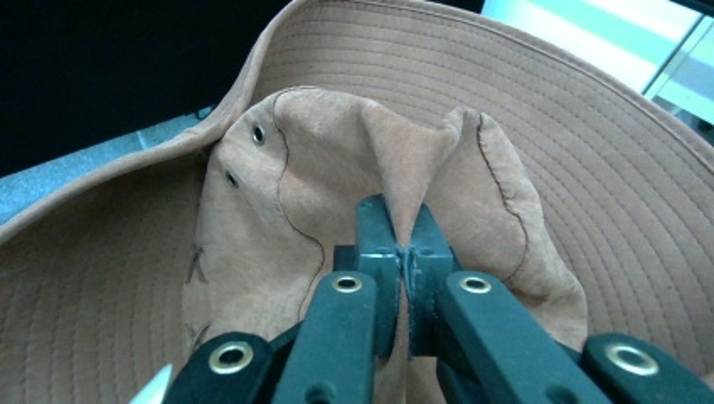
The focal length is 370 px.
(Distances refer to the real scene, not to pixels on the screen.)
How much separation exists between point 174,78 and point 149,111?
0.164 m

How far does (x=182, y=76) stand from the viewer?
1281mm

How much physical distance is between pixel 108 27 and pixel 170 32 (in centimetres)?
16.8

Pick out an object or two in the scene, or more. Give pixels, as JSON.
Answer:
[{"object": "stitched brim", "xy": [590, 152]}, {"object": "soft crown", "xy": [337, 169]}]

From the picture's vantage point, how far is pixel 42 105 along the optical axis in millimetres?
1073

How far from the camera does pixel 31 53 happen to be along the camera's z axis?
0.952 metres

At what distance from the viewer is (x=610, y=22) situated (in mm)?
1158

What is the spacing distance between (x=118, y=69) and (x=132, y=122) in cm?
23.0

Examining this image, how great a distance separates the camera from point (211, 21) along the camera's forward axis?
3.871 feet

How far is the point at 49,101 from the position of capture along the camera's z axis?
1.076 meters

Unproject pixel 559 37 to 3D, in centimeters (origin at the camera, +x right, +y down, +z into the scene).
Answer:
(70.6, -56.9, 126.1)

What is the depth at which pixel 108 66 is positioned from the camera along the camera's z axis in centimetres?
110.1

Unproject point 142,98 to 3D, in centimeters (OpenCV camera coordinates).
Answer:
(-73.9, -35.7, 125.7)

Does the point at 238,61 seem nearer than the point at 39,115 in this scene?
No

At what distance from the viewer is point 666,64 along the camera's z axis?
1156 millimetres

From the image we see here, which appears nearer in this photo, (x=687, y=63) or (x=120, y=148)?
(x=687, y=63)

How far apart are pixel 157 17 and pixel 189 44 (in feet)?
0.436
